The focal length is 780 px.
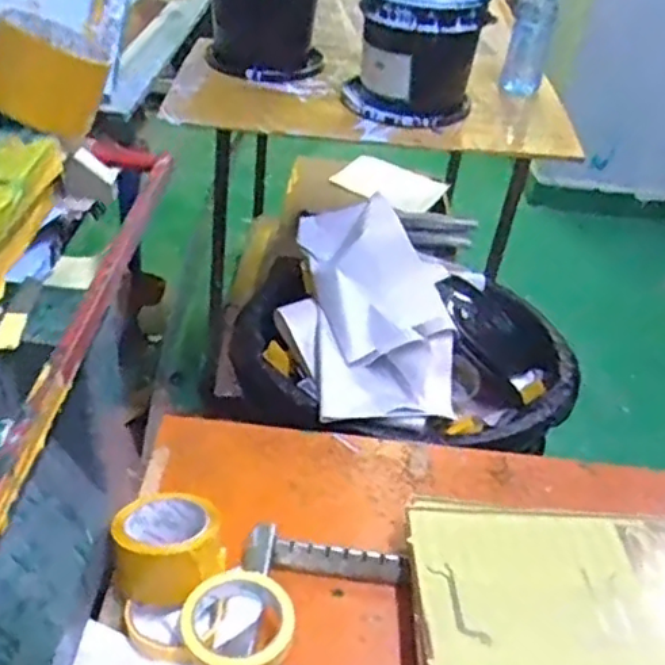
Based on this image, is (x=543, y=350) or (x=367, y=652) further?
(x=543, y=350)

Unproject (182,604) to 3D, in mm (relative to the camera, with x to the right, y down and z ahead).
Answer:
(-138, 251, 698)

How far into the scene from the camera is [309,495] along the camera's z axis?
0.882 metres

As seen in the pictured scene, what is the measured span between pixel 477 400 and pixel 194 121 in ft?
2.093

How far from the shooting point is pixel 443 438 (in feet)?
3.547

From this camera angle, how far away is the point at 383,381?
115.4 cm

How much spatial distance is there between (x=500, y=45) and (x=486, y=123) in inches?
22.61

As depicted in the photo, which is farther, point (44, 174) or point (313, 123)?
point (313, 123)

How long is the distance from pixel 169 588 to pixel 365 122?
85.8 centimetres

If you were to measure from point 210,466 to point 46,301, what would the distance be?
0.316 m

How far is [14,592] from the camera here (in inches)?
21.71

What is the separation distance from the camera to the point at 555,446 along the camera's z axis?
7.913 feet

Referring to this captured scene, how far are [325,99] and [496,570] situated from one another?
90.3 cm

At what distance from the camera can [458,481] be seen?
0.918 meters

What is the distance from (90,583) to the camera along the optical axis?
656 millimetres

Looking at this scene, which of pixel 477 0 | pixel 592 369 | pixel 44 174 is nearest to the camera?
pixel 44 174

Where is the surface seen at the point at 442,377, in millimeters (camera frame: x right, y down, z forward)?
(165, 68, 1180)

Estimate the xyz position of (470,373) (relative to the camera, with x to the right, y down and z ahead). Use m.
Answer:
(0.216, 0.065, 1.232)

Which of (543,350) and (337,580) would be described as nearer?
(337,580)

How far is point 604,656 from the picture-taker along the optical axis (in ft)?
2.271

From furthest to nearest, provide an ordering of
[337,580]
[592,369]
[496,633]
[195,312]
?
[592,369] → [195,312] → [337,580] → [496,633]

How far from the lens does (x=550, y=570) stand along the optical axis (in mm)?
760

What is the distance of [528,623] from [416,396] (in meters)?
0.490
